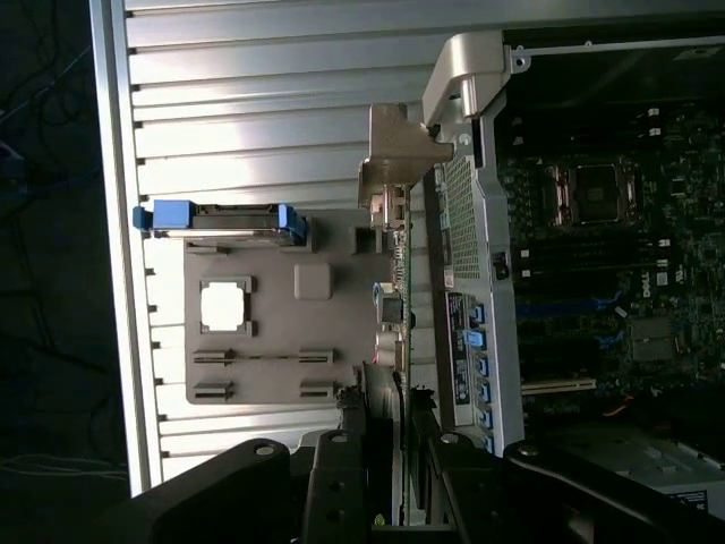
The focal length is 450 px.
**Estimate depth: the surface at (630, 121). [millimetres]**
464 mm.

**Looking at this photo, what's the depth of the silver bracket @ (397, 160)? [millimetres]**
129 mm.

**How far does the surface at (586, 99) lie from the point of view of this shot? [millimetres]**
448 mm.

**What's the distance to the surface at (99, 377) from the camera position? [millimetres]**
1282 mm.

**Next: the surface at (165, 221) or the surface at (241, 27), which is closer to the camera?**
The surface at (165, 221).

